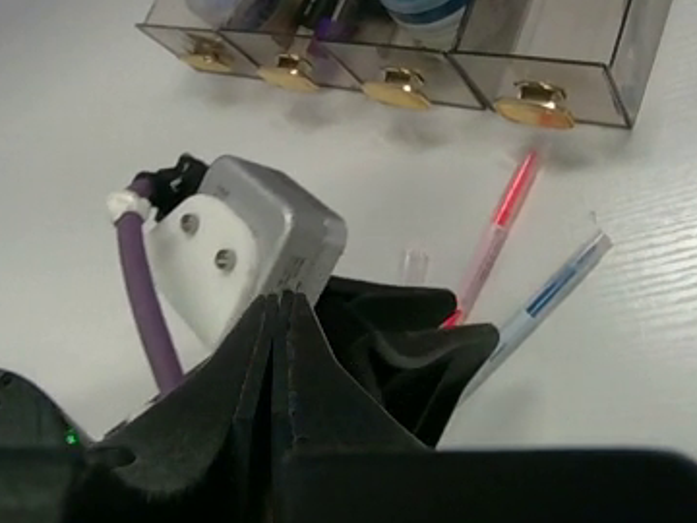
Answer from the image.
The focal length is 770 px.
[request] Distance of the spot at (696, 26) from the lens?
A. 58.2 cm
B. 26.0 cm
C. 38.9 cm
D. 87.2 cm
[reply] C
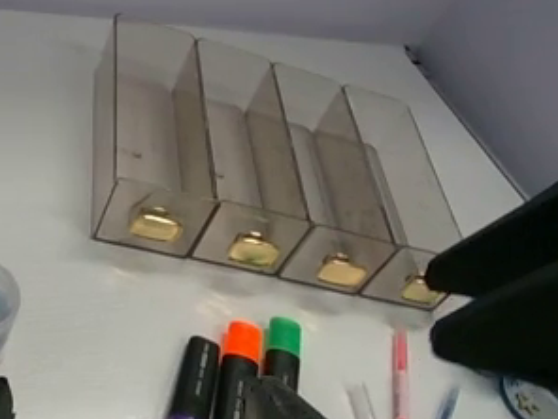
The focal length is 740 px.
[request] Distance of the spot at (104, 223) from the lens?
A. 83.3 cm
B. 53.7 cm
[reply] B
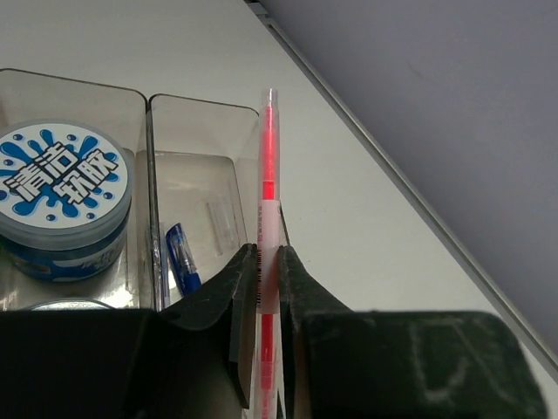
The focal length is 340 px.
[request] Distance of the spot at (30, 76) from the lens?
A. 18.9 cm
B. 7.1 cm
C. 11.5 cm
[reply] A
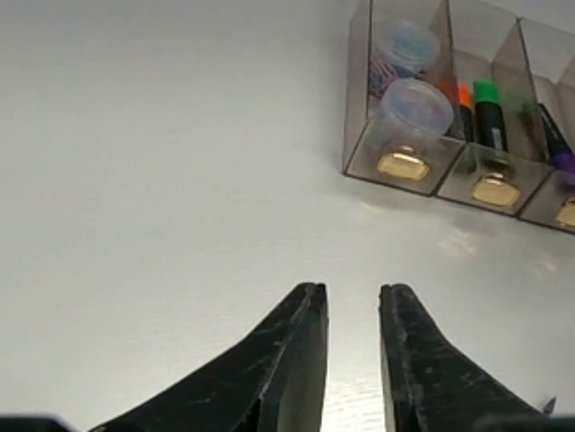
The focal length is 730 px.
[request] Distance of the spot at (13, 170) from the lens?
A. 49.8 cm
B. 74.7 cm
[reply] A
